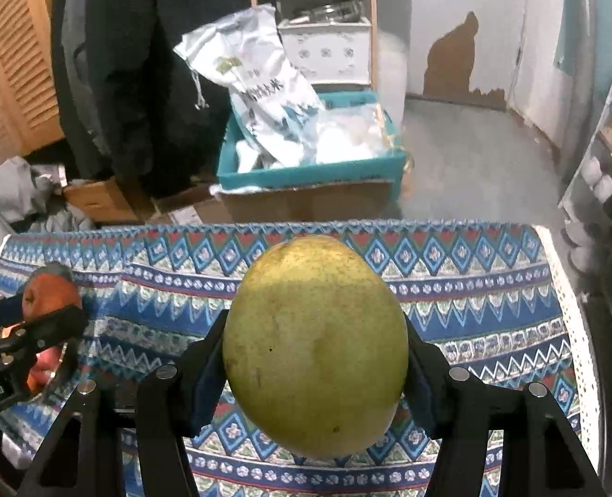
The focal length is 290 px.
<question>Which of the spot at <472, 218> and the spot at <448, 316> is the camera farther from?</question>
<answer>the spot at <472, 218></answer>
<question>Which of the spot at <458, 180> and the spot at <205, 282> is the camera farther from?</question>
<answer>the spot at <458, 180></answer>
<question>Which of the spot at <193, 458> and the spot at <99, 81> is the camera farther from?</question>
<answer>the spot at <99, 81></answer>
